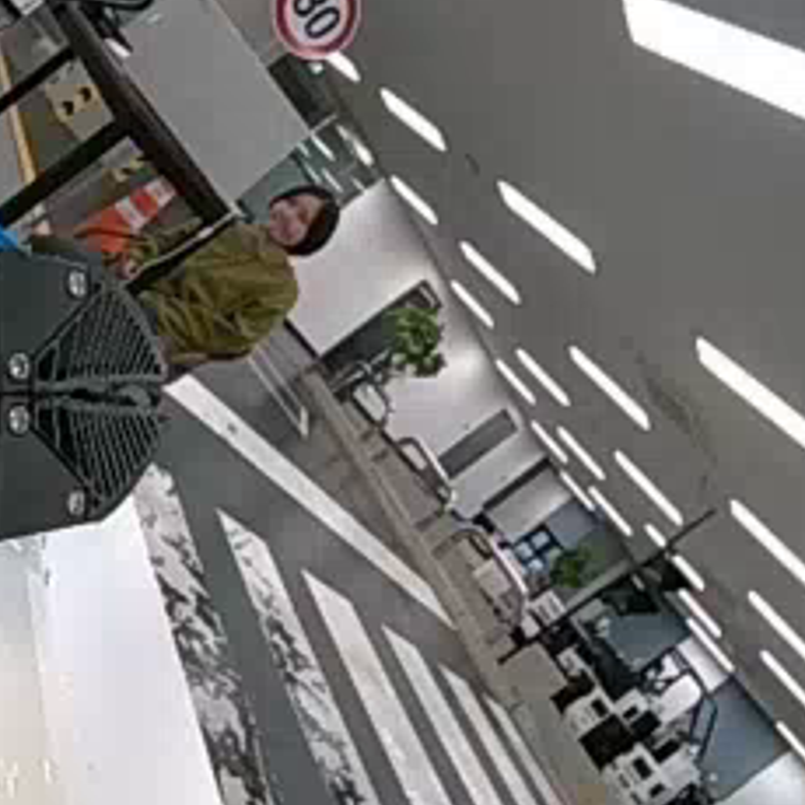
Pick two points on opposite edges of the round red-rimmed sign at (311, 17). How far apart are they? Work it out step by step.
Physical size ≈ 41.0 cm
Endpoints: (274, 17), (358, 17)
Size in pixels = 358 - 274 = 84 px
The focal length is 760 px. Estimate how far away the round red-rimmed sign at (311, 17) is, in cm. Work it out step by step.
Depth = focal length * physical size / size in pixels = 760 * 41.0 / 84 = 371.0 cm
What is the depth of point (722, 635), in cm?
917.5
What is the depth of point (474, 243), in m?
7.762
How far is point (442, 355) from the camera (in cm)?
815.3
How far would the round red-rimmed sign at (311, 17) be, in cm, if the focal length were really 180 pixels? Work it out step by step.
Depth = focal length * physical size / size in pixels = 180 * 41.0 / 84 = 87.9 cm
